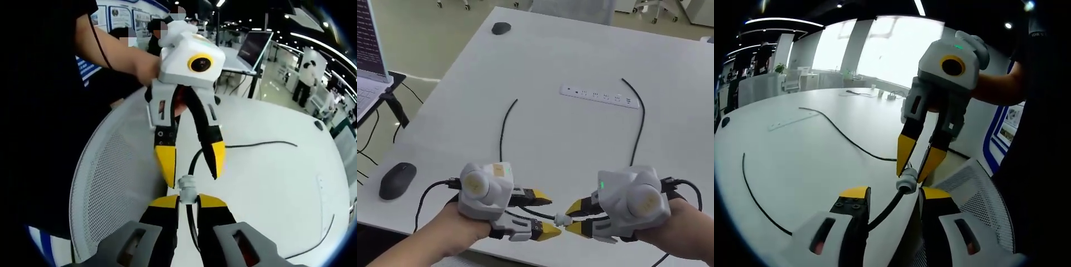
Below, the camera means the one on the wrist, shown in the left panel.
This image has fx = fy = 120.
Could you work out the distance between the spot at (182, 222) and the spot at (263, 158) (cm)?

29.9 cm

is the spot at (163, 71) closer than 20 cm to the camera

yep

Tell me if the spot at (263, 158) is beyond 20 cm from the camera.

yep

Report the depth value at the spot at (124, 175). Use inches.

8.9 in

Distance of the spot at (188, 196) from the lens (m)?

0.111 m

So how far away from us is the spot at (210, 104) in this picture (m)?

0.153 m

